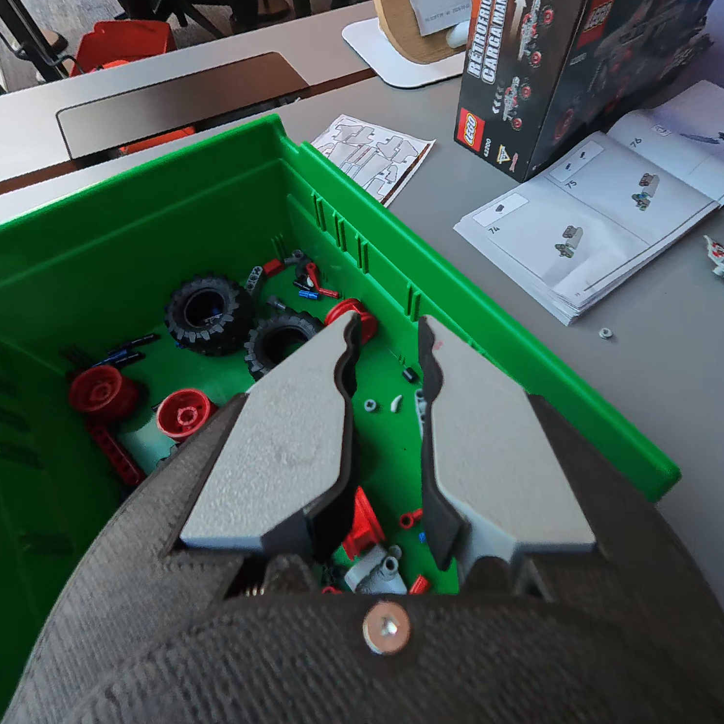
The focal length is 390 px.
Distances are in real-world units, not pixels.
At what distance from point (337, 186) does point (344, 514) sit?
0.193m

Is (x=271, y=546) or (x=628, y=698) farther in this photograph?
(x=271, y=546)

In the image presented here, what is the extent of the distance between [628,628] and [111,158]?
1.709ft

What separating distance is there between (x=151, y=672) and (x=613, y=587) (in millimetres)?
62

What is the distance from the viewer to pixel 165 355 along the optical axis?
28.5 centimetres

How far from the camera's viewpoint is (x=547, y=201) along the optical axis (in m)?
0.332

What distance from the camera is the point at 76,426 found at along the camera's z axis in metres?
0.245

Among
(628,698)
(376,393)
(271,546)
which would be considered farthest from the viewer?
(376,393)

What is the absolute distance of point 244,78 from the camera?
0.458 metres

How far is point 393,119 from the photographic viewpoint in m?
0.409

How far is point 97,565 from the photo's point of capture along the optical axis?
64 millimetres

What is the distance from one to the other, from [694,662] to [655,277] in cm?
32.9

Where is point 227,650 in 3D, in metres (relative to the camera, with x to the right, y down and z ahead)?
(-0.016, 0.035, 0.050)

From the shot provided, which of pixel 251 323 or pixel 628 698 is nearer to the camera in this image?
pixel 628 698

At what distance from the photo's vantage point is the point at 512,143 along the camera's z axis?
332 mm

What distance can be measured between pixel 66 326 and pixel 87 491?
0.349 feet

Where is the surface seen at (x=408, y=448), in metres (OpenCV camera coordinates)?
(0.030, 0.053, 0.241)

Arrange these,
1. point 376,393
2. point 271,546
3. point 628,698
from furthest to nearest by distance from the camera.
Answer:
1. point 376,393
2. point 271,546
3. point 628,698

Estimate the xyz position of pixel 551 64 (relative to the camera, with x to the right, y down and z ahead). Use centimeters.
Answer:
(13.8, -21.6, 26.9)

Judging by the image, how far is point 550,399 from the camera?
163 mm

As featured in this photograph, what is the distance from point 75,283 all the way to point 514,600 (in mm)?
279

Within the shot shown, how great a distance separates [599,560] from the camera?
2.32 inches
